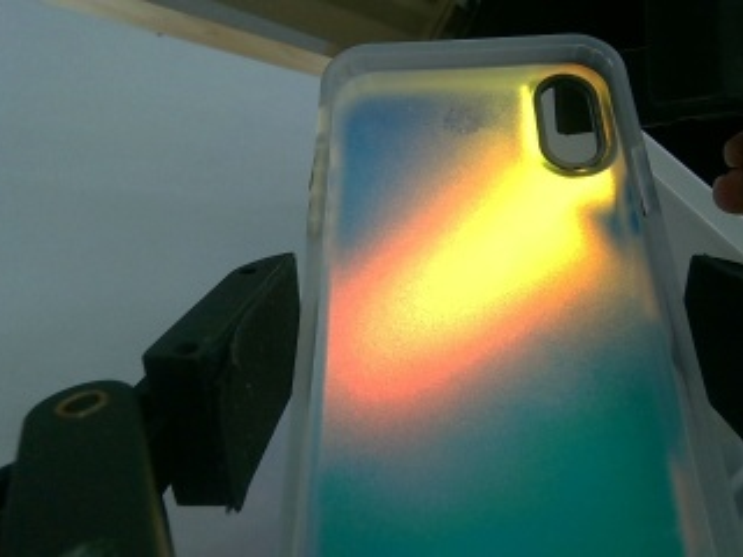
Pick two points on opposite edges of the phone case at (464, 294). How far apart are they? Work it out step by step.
Actual size ≈ 6.1 cm
Edge pixels: (304, 293), (664, 296)
Apparent size = √((664 - 304)² + (296 - 293)²) = 360 px
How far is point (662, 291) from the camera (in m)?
0.086
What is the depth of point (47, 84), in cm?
22.4
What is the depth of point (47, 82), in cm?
22.5
